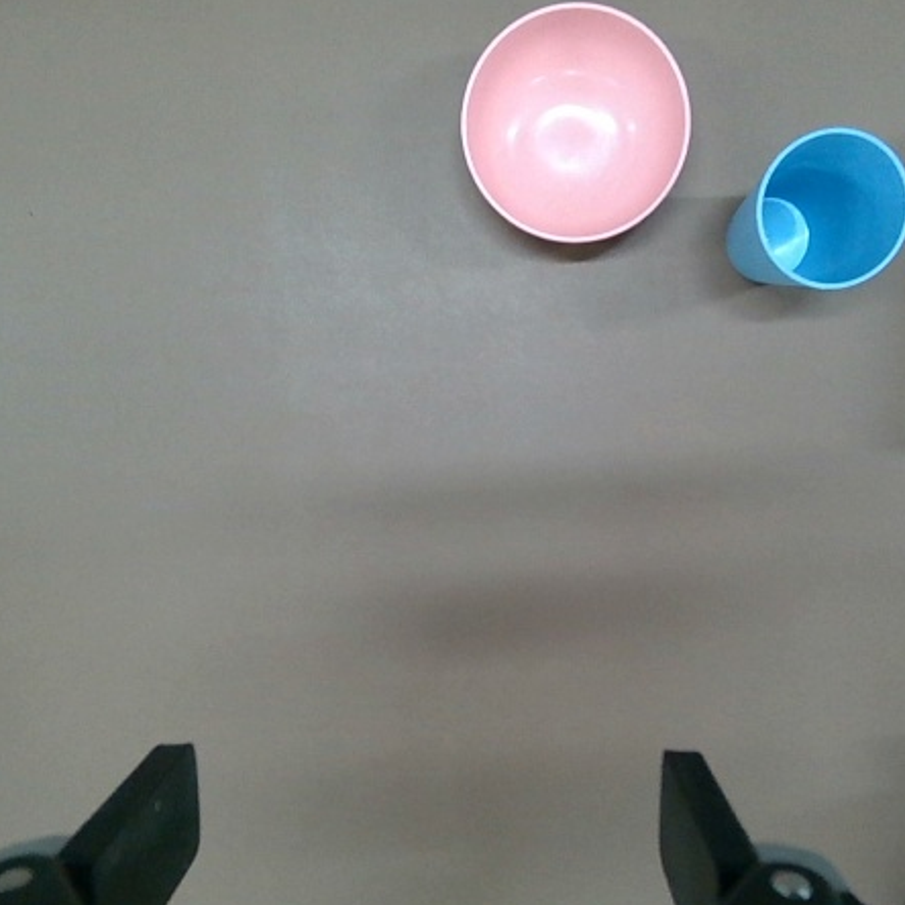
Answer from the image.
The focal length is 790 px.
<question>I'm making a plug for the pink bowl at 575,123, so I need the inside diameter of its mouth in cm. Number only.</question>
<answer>12.5</answer>
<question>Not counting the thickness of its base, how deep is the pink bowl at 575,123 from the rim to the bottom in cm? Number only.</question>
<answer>3.9</answer>
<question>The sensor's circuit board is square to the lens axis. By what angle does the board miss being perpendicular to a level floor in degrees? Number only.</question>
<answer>83</answer>
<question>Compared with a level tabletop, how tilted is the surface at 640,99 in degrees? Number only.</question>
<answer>45</answer>
